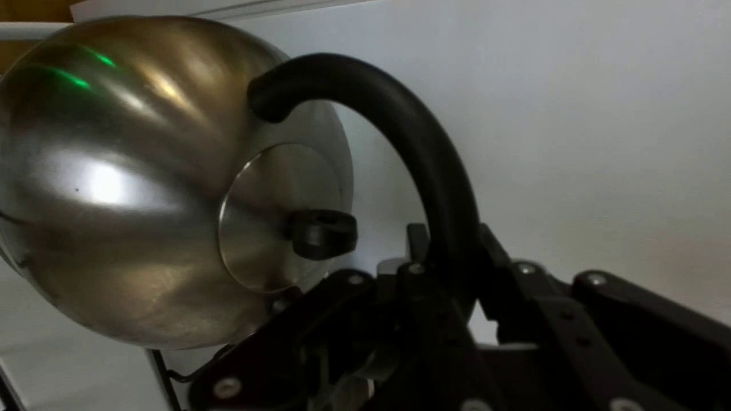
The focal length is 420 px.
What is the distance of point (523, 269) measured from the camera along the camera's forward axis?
12.7cm

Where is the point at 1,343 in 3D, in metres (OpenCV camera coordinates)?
(-0.279, 0.104, 0.319)

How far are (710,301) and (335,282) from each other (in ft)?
1.506

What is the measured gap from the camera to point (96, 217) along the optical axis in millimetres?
161

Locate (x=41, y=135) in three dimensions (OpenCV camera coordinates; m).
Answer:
(-0.124, -0.027, 0.159)

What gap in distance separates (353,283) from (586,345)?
0.191 ft

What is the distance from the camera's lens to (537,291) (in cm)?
11.5

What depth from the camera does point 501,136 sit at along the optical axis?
0.477 meters

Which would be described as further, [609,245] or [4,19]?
[4,19]

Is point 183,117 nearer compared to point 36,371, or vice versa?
point 183,117

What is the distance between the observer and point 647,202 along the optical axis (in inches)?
16.34

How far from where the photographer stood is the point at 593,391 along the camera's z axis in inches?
2.86

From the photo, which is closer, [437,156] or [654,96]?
[437,156]

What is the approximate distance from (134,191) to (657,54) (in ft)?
1.400

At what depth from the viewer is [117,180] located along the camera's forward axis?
0.520 ft

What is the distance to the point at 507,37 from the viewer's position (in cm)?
43.8

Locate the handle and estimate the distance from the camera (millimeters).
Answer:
(406,129), 138 millimeters

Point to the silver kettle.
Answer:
(143, 200)

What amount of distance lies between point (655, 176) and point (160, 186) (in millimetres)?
432
